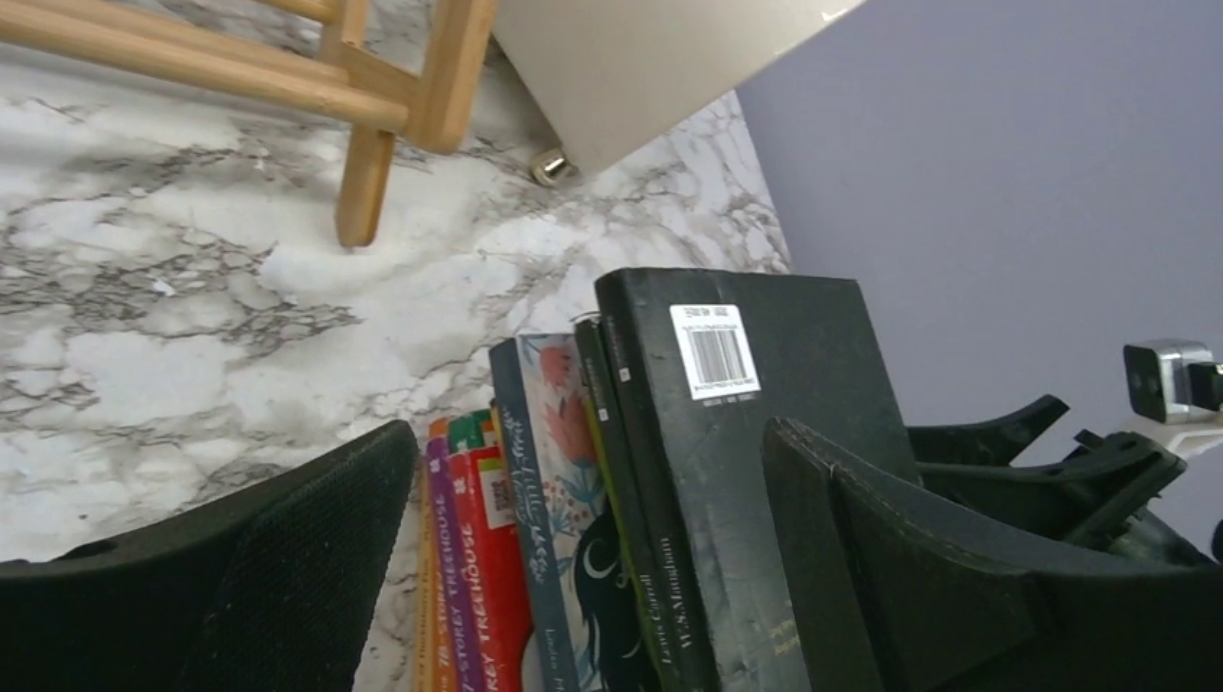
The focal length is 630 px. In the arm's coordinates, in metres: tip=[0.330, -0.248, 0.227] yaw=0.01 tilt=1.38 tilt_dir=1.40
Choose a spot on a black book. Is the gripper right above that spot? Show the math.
Black book: at (744, 349)
Spot straight below the gripper: (277, 533)
Offset right in the picture ≈ 0.077 m
Offset up in the picture ≈ 0.048 m
Picture right, in the arm's axes = (cos(yaw), sin(yaw)) = (cos(0.01), sin(0.01)) = (1.000, 0.010)
Picture up, in the arm's axes = (-sin(yaw), cos(yaw)) = (-0.010, 1.000)
Move = offset right * picture right + offset up * picture up = 0.077 * (1.000, 0.010) + 0.048 * (-0.010, 1.000) = (0.077, 0.049) m
Target = tip + move = (0.330, -0.248) + (0.077, 0.049) = (0.407, -0.199) m
Length of the move = sqrt(0.077^2 + 0.049^2) = 0.091 m
Lined up (within 0.02 m)? 0.091 >= 0.02, so no
